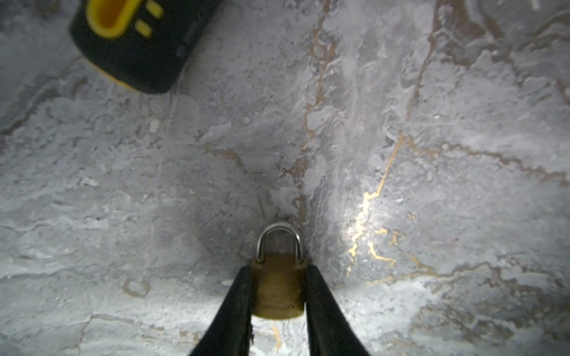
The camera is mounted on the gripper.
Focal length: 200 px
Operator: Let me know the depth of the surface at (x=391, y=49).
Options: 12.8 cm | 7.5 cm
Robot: 7.5 cm
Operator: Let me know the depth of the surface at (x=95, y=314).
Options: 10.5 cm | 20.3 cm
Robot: 10.5 cm
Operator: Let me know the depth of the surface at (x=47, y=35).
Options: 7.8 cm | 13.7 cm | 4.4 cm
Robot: 7.8 cm
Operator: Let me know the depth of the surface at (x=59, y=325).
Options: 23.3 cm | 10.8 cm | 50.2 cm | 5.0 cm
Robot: 10.8 cm
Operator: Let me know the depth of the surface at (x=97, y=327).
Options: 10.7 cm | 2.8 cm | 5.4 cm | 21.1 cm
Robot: 10.7 cm
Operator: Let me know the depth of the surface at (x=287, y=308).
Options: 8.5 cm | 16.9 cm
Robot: 8.5 cm
